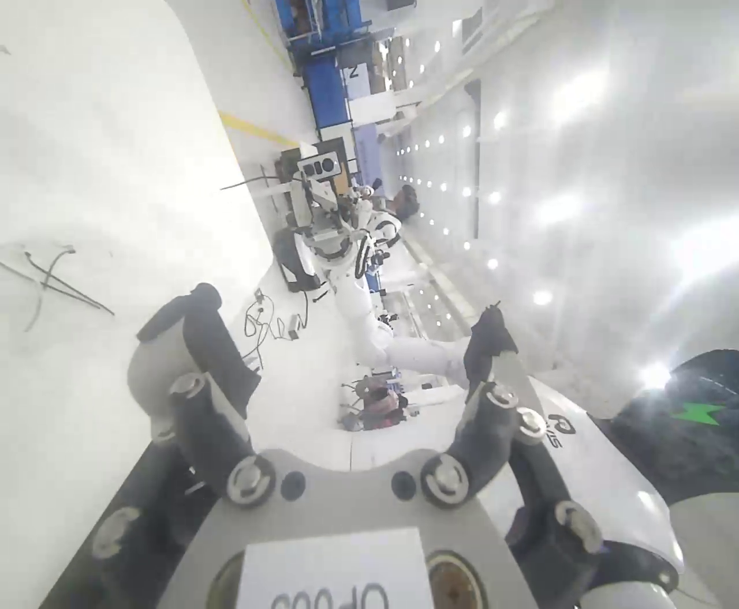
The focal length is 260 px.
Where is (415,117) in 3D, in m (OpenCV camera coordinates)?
(1.527, -4.662, 6.495)

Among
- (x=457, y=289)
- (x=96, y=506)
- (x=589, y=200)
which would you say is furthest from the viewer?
(x=457, y=289)

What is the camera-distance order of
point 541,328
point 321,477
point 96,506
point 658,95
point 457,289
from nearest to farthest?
point 321,477 < point 96,506 < point 658,95 < point 541,328 < point 457,289

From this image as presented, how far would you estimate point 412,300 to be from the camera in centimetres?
698.4

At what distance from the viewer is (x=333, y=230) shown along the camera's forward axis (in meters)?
0.357

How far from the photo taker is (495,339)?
103 mm

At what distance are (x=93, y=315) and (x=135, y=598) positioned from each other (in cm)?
35.1

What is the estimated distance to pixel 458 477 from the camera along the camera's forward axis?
61mm

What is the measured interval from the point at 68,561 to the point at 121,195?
0.409m

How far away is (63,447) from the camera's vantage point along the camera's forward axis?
24.6 cm

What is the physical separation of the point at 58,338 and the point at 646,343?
503.5 centimetres

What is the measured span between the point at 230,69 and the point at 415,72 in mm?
5090

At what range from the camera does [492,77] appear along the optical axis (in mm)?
4915

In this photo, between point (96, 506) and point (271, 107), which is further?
point (271, 107)

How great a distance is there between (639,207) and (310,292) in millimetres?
4204

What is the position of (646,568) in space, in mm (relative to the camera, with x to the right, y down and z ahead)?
(332, 304, 294)

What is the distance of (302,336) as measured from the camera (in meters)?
2.958

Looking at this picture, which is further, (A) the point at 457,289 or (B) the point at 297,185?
(A) the point at 457,289

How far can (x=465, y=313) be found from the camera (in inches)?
247.66

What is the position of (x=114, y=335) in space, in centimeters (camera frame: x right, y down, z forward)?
(-29.3, 4.1, 31.3)

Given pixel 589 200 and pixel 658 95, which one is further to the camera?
pixel 589 200

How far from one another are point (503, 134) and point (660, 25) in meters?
2.235

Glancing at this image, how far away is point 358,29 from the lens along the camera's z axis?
439.8cm
